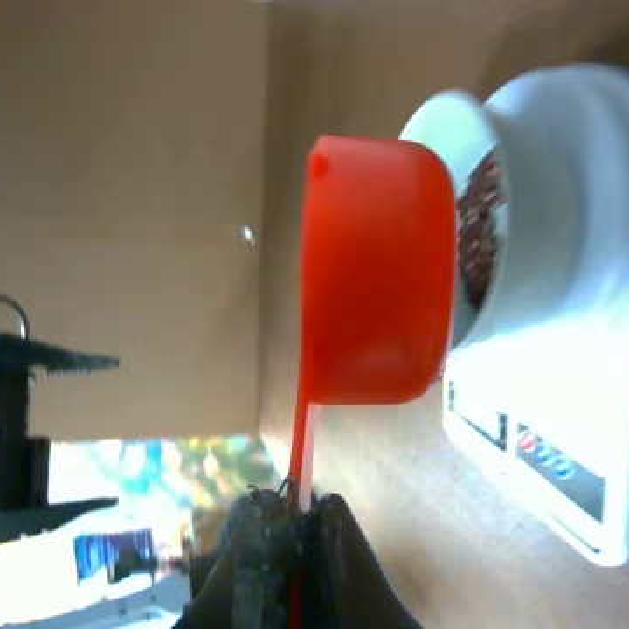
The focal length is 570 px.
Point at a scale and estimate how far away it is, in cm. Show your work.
Location: (556, 360)
Edge pixels: (536, 70), (607, 565)
Size in the image = sqrt((607 - 536)^2 + (565 - 70)^2) = 500 px
Physical size: about 22.7 cm
Depth = focal length * physical size / size in the image = 570 * 22.7 / 500 = 25.9 cm
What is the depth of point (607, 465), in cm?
24.7
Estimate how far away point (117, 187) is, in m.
1.01
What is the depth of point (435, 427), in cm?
43.5
